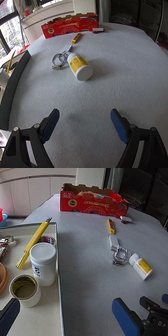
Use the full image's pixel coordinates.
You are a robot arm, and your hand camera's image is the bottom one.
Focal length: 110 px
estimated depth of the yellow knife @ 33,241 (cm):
19.8
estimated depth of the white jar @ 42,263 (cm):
13.6
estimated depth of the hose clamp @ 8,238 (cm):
22.5
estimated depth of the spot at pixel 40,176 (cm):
97.5
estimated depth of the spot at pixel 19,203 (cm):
120.3
